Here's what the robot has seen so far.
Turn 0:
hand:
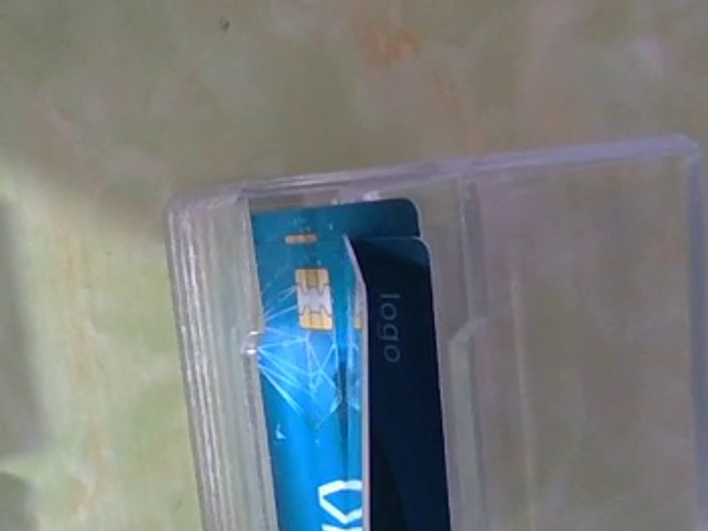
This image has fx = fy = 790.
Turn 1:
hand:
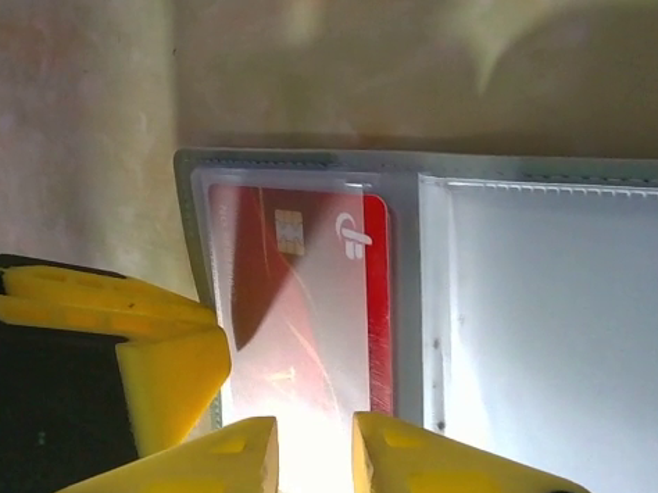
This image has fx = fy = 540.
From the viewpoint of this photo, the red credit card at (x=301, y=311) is fourteen centimetres away.
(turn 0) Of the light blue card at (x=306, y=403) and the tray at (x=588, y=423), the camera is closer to the light blue card.
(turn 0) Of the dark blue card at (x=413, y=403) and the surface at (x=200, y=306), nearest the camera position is the dark blue card at (x=413, y=403).
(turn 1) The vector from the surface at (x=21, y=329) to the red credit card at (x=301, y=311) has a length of six centimetres.
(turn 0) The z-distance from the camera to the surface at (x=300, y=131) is seventeen centimetres.
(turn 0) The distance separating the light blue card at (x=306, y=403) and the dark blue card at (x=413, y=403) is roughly three centimetres.
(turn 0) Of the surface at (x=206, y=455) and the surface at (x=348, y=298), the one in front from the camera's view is the surface at (x=348, y=298).
